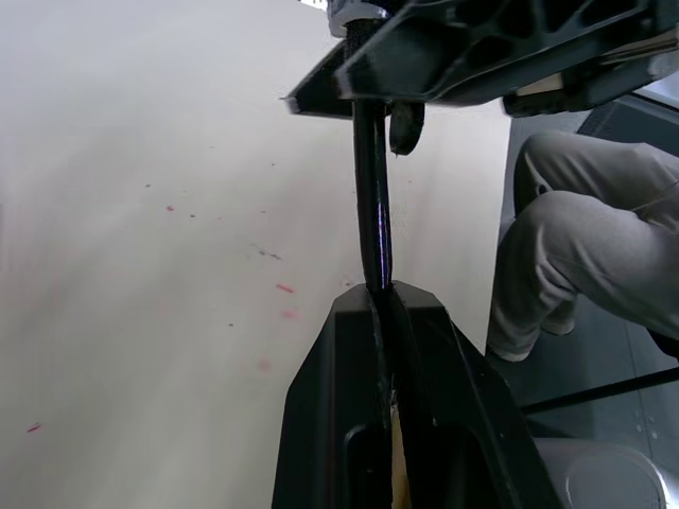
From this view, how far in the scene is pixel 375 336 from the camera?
7.1cm

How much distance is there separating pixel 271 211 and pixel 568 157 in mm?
795

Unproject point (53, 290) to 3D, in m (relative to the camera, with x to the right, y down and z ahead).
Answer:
(-0.161, 0.021, 0.234)

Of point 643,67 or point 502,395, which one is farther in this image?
point 643,67

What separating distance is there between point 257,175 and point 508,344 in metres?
0.81

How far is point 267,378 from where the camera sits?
22.7 cm

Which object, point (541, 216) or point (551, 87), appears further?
point (541, 216)

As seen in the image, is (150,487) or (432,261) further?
(432,261)

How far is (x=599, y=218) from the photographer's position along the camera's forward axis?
74.8cm

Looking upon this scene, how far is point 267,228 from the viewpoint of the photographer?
0.973ft

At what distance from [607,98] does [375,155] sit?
0.07m

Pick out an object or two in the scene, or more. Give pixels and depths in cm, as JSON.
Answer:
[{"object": "hose", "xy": [371, 212], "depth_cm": 8.8}]

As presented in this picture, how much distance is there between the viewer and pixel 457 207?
0.36m

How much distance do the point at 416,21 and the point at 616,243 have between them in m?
0.80

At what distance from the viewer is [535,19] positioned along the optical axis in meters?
0.07

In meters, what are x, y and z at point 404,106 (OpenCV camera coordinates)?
(0.013, -0.028, 0.080)

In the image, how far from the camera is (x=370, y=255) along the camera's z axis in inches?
3.66

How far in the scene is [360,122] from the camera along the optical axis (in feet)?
0.28
